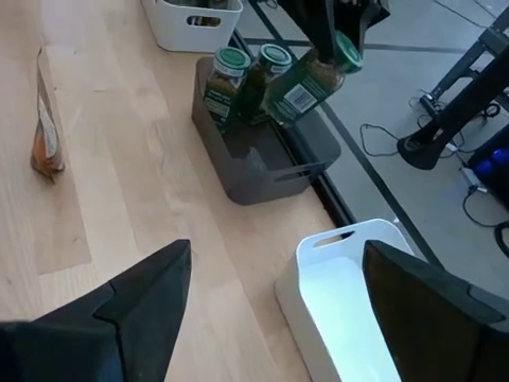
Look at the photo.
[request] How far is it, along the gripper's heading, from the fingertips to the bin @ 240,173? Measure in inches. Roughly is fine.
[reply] Roughly 11 inches
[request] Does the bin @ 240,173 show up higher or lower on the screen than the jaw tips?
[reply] Higher
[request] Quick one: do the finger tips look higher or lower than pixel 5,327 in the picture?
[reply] Higher
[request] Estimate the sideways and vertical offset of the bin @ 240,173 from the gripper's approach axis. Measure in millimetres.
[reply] Left 15 millimetres and down 64 millimetres
